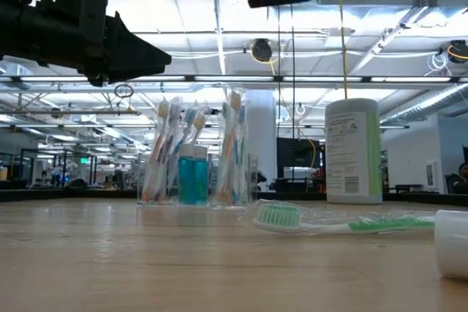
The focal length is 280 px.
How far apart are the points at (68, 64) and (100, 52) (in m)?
0.090
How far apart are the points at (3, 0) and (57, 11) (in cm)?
4.9
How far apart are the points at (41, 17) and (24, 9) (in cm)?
1.6
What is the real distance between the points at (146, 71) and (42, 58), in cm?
11.7
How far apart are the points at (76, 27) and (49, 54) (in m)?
0.084
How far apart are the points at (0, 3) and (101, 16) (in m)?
0.121
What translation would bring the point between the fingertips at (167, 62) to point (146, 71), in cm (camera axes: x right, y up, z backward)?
-3.2, -0.8, -1.0
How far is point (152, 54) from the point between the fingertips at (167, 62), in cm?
3.7
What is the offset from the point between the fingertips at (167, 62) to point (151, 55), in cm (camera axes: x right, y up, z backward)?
-1.1, -0.4, 3.7
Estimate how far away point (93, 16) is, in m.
0.255
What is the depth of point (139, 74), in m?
0.380
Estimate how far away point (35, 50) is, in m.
0.296
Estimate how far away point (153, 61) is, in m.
0.338
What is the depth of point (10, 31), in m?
0.286
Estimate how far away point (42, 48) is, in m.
0.302
